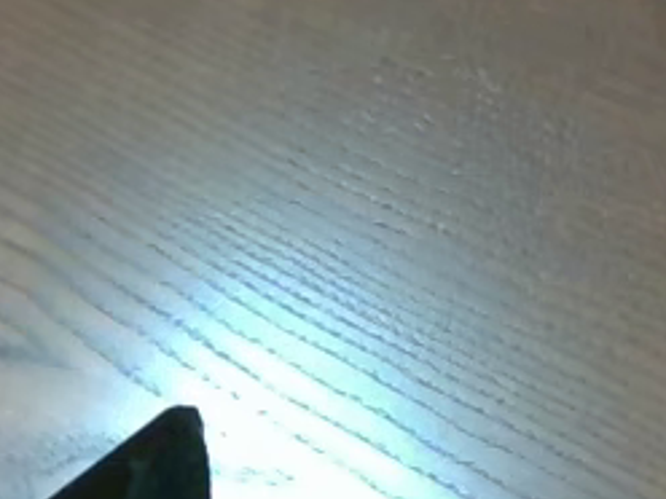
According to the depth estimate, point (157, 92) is 26.7cm from the camera.
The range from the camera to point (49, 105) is 27.7cm.
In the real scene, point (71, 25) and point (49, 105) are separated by 2.6cm, point to point.
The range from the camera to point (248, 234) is 26.3cm.
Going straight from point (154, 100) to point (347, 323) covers 8.8cm.
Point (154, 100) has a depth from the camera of 26.8cm.
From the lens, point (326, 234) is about 25.7cm away.
